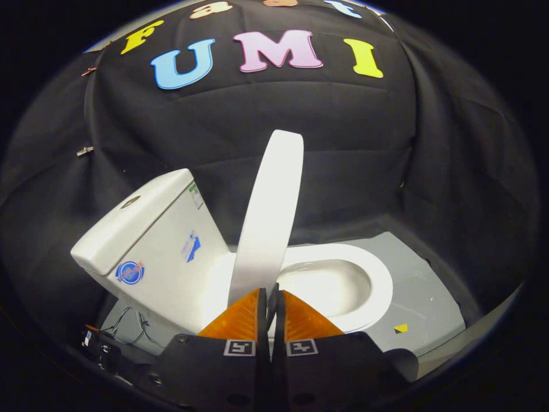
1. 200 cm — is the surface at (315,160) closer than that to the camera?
Yes.
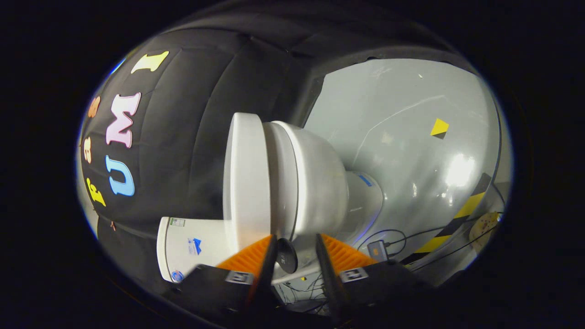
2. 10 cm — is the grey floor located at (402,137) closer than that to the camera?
No.
